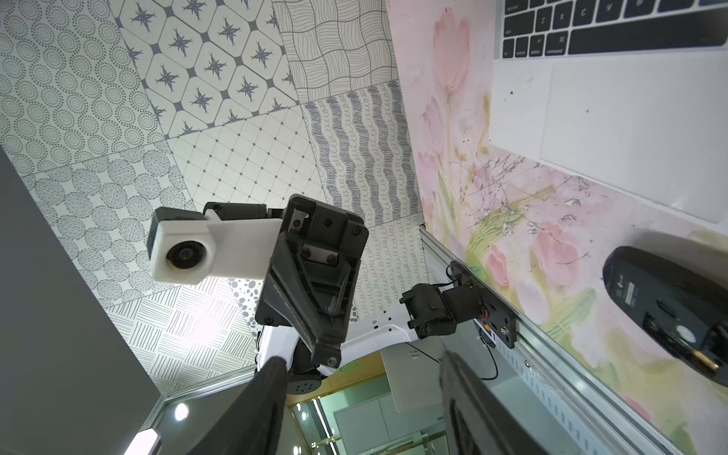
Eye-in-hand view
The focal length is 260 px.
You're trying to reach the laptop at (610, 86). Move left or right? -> right
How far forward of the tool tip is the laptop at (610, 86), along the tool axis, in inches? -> 6.0
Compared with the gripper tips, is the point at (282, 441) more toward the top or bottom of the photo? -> bottom
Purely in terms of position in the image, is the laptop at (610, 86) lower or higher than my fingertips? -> higher
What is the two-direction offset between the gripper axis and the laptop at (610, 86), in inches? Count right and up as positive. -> [7.3, 3.5]
